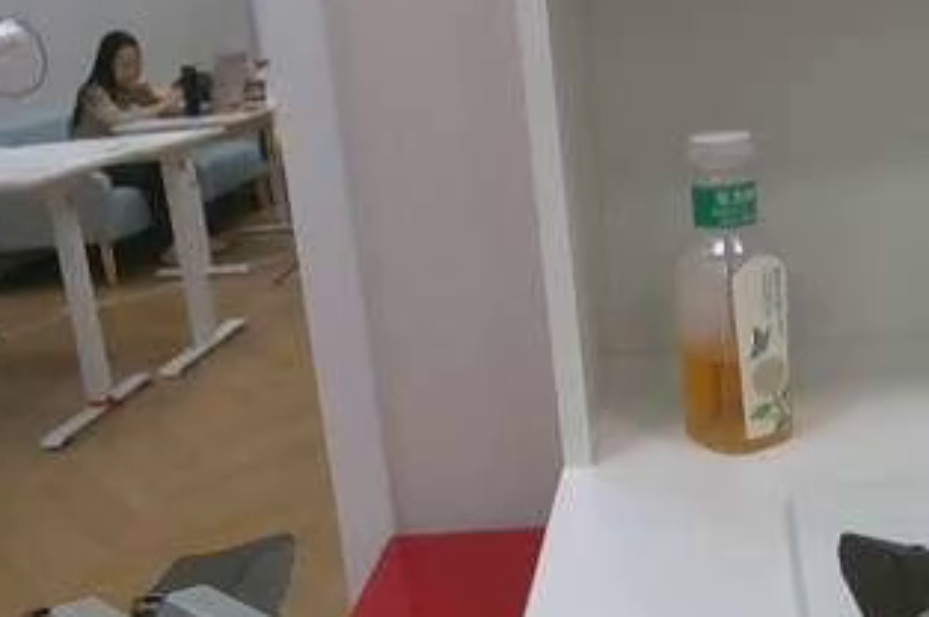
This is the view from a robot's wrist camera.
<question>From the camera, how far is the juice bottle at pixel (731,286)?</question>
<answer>28.4 inches.</answer>
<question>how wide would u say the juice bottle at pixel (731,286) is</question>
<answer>2.6 inches.</answer>
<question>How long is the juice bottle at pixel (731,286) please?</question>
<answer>8.0 inches.</answer>
